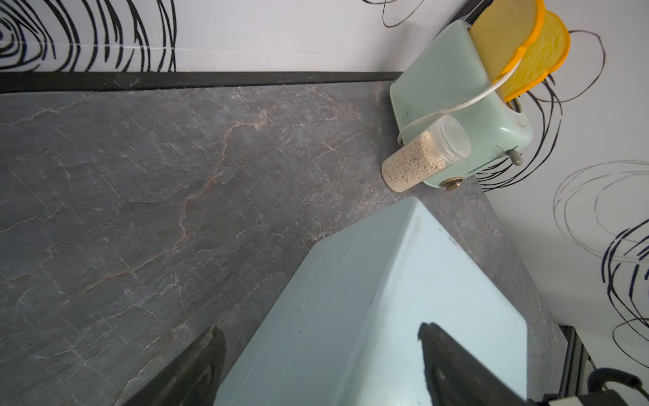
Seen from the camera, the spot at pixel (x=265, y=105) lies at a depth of 32.7cm.
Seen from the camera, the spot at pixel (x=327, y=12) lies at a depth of 36.0cm.
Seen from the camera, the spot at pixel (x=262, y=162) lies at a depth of 29.5cm.
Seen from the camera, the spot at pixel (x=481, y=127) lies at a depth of 32.9cm.
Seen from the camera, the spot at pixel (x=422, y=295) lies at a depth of 12.8cm.
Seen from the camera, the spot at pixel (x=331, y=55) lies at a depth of 43.7cm.
